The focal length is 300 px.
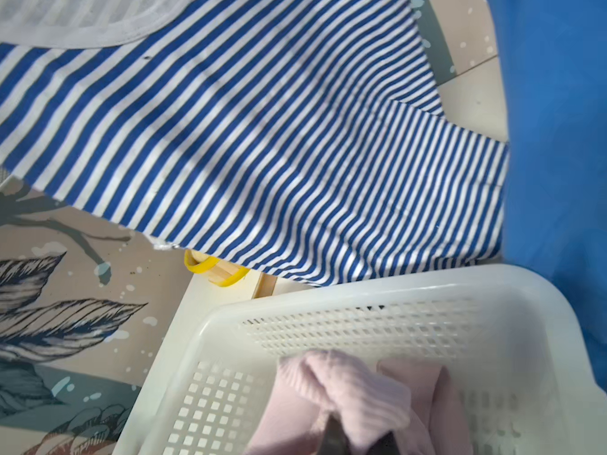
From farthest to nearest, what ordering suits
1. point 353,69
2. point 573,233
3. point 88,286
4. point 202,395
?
point 88,286, point 202,395, point 353,69, point 573,233

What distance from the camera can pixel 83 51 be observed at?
0.661 feet

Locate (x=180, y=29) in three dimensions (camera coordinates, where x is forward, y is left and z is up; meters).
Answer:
(0.225, 0.079, 0.124)

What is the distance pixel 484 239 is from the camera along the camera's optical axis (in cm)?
24.7

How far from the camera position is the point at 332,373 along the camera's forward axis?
0.083 meters

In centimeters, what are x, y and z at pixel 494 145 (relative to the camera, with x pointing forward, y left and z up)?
(28.1, -19.4, 7.8)

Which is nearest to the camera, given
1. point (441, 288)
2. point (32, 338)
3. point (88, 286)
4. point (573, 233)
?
point (573, 233)

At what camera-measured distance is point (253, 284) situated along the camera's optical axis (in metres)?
0.529

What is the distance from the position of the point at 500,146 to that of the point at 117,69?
0.317m

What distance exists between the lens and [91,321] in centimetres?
63.9

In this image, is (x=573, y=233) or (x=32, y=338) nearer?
(x=573, y=233)

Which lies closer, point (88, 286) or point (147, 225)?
point (147, 225)

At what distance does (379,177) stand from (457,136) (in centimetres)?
9.9

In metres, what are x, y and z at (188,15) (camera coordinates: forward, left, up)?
(0.228, 0.075, 0.135)

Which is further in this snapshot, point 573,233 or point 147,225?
point 147,225

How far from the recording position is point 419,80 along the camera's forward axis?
31.9 cm

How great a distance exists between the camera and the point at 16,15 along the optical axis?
0.636 feet

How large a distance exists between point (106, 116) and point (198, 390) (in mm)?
253

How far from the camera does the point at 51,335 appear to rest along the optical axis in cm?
59.6

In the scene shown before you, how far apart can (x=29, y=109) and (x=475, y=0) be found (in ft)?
1.731

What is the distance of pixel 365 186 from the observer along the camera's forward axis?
28.4 cm

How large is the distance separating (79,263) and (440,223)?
2.171 feet

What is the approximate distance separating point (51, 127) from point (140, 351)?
592 millimetres
